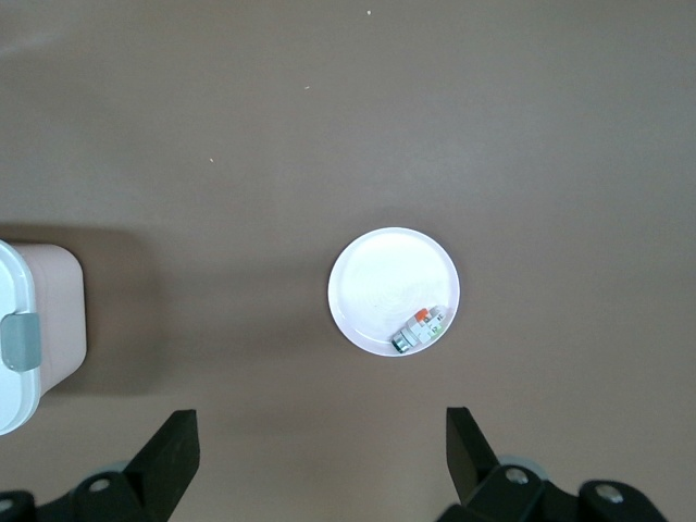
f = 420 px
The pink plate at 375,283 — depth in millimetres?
~608 mm.
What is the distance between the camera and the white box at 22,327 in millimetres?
~467 mm.
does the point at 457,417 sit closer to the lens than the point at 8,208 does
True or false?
True.
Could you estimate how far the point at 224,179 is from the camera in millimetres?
~594 mm.
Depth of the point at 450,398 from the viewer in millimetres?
~627 mm.
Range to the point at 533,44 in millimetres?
~564 mm.
